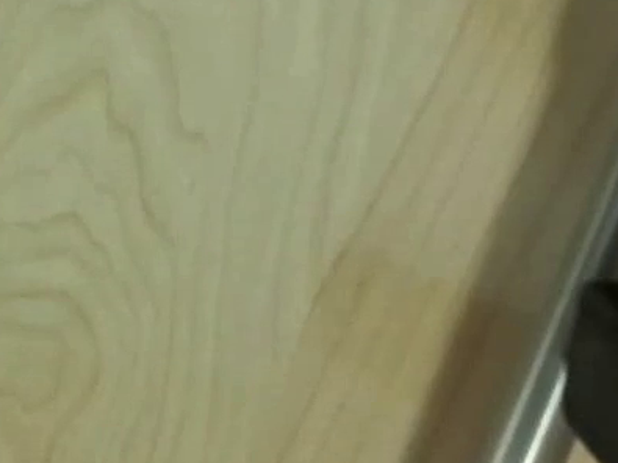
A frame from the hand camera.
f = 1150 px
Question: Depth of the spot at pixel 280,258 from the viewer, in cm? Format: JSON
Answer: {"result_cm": 22.6}

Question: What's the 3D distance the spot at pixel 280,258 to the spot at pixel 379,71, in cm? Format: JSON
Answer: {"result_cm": 4.0}

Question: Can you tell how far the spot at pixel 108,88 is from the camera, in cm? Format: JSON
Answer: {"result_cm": 23.7}

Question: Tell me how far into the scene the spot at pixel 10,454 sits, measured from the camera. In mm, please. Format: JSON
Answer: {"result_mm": 254}

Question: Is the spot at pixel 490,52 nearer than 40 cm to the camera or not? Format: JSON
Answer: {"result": true}

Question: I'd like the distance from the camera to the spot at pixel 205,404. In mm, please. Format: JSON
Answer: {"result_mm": 235}

